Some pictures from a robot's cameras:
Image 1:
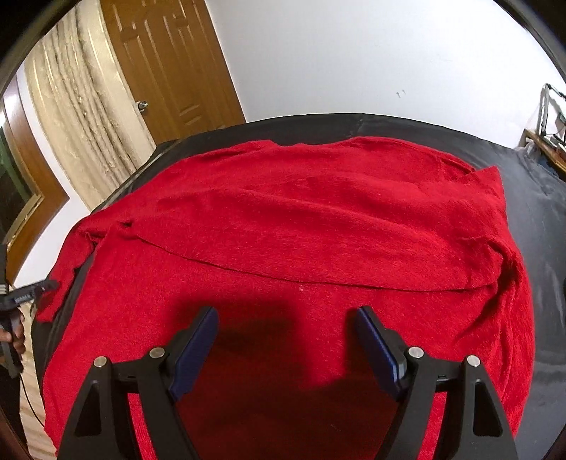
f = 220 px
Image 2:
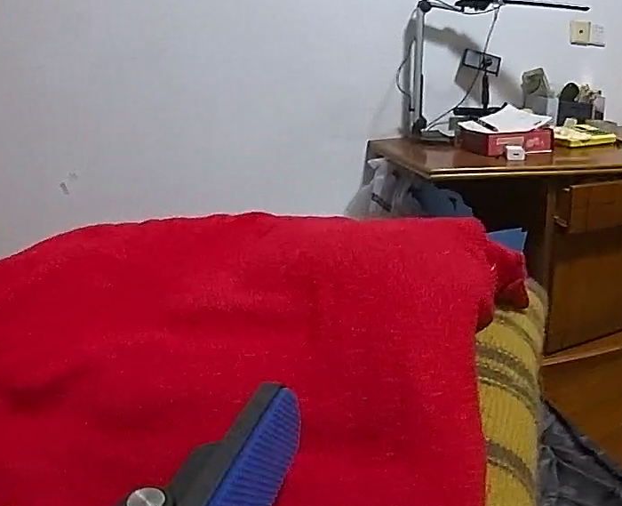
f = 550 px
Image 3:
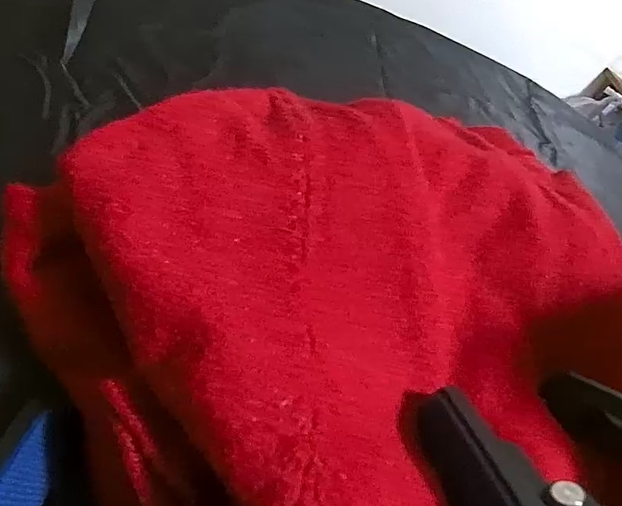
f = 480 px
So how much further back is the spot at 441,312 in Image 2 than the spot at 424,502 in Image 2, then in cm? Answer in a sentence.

My estimate is 3.4 centimeters.

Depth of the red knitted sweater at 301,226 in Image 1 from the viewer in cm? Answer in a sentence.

It's about 15.4 centimeters away.

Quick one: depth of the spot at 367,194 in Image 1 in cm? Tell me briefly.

Somewhere near 15.8 centimeters.

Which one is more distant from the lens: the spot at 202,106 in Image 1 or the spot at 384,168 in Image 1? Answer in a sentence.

The spot at 202,106 in Image 1 is farther.

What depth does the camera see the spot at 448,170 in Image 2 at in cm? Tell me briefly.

121.7 centimeters, roughly.

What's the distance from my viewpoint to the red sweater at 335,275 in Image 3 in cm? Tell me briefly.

Maybe 11.0 centimeters.

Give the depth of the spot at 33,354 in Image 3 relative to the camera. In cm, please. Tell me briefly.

10.8 centimeters from the camera.

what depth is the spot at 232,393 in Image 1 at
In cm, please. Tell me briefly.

About 9.7 centimeters from the camera.

